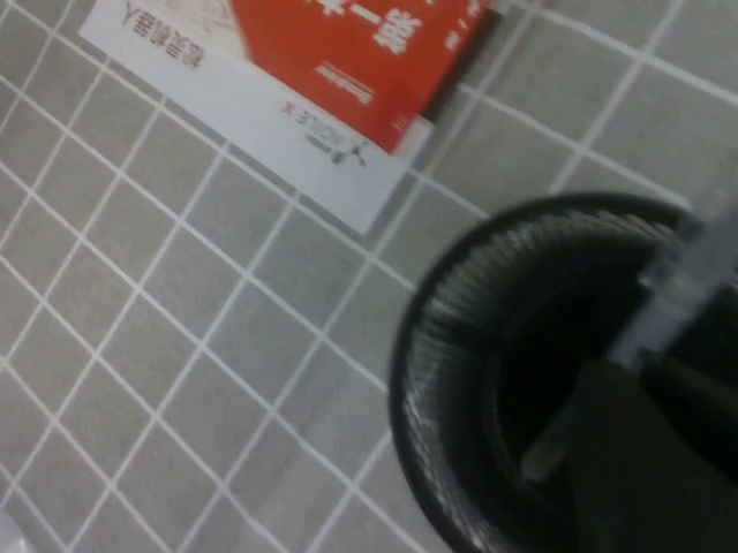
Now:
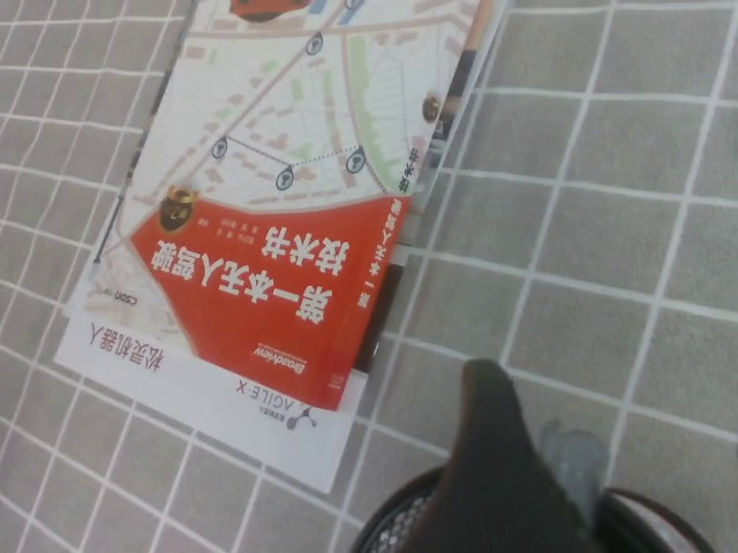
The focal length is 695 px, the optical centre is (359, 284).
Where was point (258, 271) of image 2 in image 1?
out of view
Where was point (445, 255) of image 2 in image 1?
[553, 14]
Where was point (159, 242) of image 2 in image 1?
out of view
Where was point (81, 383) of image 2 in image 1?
[105, 64]
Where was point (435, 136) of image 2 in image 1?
out of view
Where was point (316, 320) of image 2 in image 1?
[395, 50]
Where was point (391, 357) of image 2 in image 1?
[463, 113]
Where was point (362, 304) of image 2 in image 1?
[449, 45]
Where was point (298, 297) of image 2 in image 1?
[379, 19]
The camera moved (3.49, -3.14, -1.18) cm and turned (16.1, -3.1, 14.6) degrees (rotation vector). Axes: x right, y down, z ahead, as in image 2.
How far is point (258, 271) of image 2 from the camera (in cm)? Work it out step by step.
In image 1: out of view, so can't triangulate
Depth ≈ 32.6 cm
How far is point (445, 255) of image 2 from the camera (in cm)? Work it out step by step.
In image 1: (553, 14)
Lens distortion: small
Without the rotation = (553, 14) rotated by (-16.1, 3.1, -14.6) degrees = (532, 176)
Parallax in x = 532 - 445 = 87 px
Pixels from centre = 532 - 359 = 173 px
Depth = (focal length * move right - pixels from centre * move ahead) / parallax = (695 * 3.49 - 173 * (-1.18)) / 87 = (2425.55 - (-204.14)) / 87 = 2629.69 / 87 = 30.2 cm
